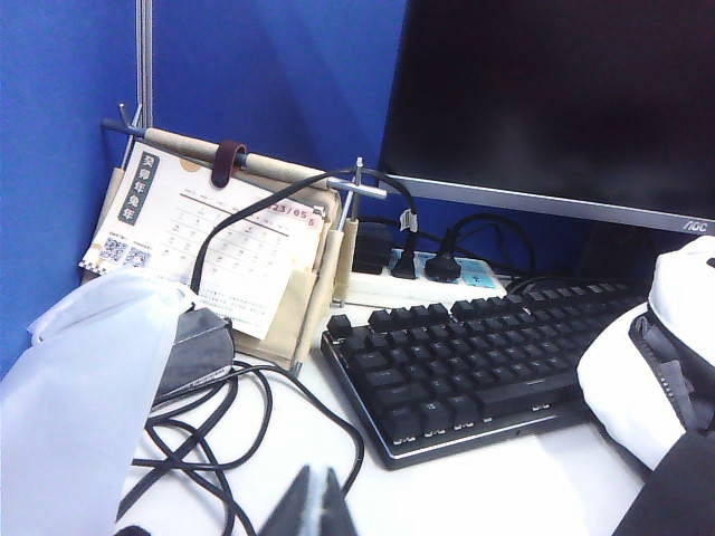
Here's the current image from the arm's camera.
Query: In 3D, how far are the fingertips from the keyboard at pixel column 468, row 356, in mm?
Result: 317
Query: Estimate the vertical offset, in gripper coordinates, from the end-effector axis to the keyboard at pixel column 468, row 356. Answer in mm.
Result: 173 down
